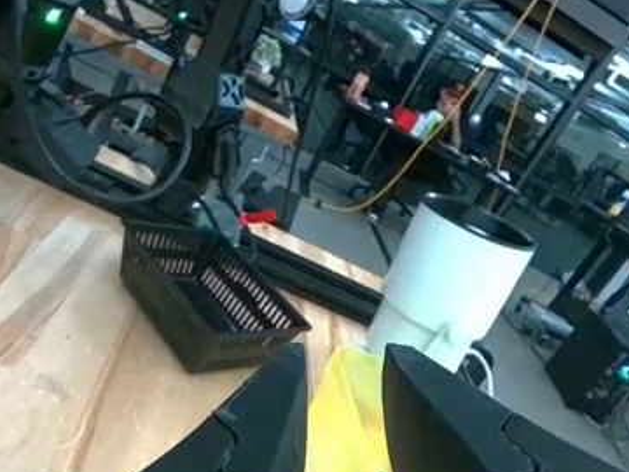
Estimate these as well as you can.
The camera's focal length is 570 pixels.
Prompt: How much approach distance remains between the fingertips and the white cylinder seen at 462,261 (metres)? No need to be exact.
Response: 0.34 metres

Prompt: how far is the black basket seen at 231,317 off the gripper centerline, left or right (metres)? No need to be exact.
Response: Left 0.08 metres

Prompt: Along the tool's pointing axis, how far past the tip is the black basket seen at 231,317 (metres)? No need to be exact.
Response: 0.38 metres

Prompt: How far left or right of the fingertips is the white cylinder seen at 462,261 (metres)? No need to be exact.
Response: Right 0.12 metres

